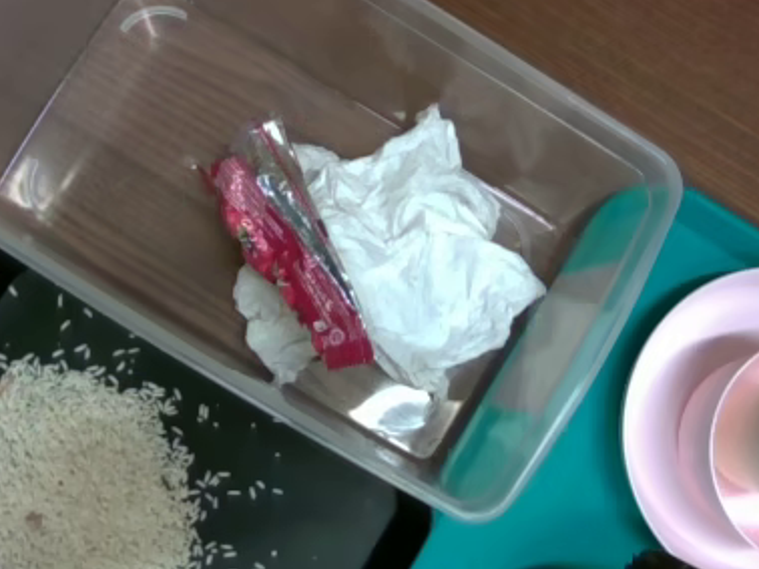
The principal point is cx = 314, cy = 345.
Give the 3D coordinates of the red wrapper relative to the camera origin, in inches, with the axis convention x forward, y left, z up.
(12.7, 0.4, 1.6)
